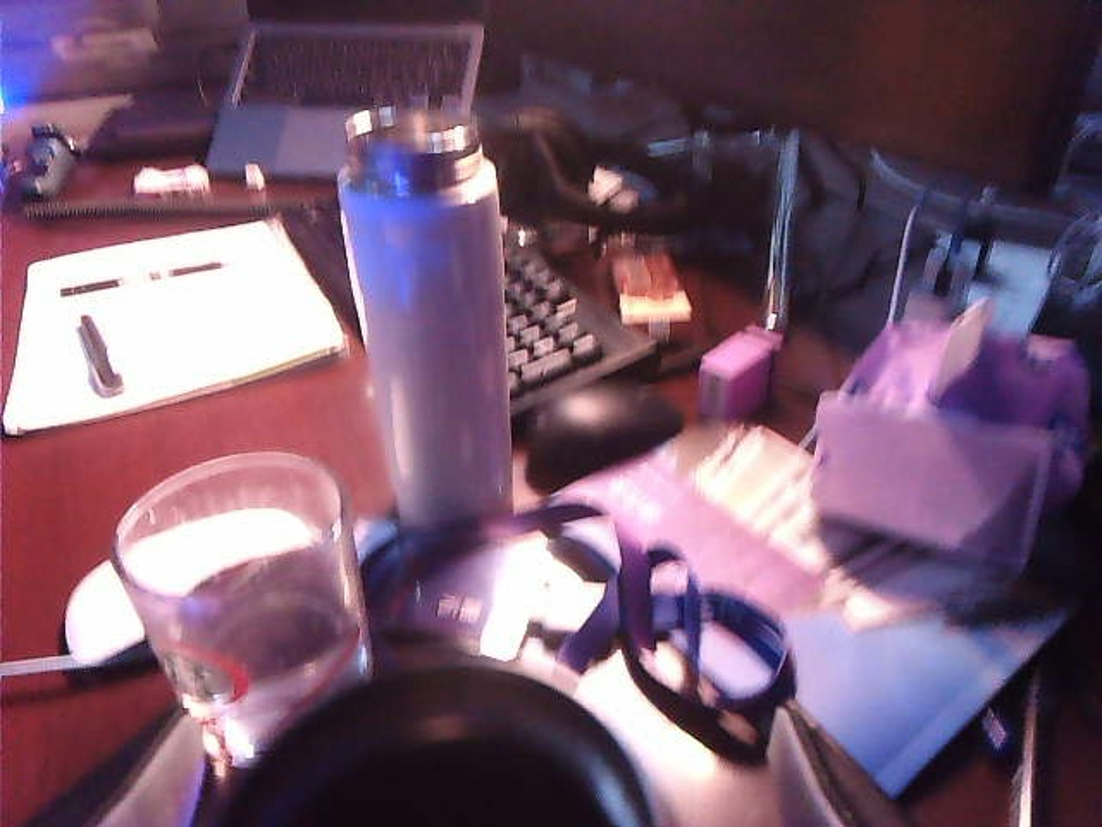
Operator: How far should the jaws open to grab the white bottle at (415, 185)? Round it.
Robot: 0.06 m
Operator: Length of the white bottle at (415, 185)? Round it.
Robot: 0.19 m
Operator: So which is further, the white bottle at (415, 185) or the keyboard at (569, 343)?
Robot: The keyboard
